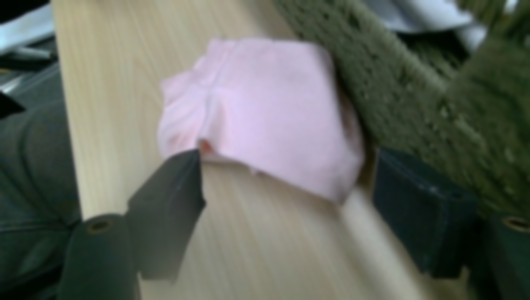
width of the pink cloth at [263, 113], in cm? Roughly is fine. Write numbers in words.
eight centimetres
